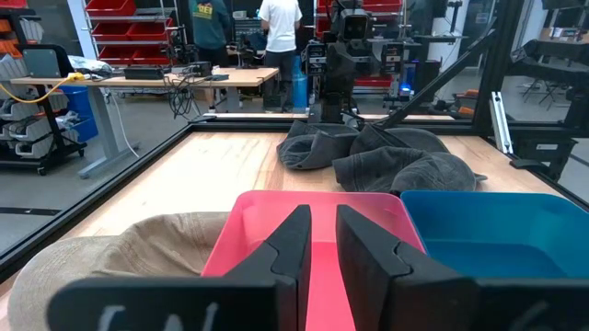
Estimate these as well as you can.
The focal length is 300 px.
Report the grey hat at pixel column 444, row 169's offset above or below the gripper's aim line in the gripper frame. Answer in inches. down 3.2 inches
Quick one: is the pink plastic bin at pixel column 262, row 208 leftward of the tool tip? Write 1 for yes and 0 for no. 1
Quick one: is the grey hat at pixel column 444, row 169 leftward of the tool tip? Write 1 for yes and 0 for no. 0
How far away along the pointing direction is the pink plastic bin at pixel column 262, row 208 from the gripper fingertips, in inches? 9.0 inches
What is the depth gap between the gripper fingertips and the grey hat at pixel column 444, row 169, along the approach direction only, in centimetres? 27.9 centimetres
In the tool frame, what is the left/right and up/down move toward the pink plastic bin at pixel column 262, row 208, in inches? left 2.1 inches; down 4.5 inches
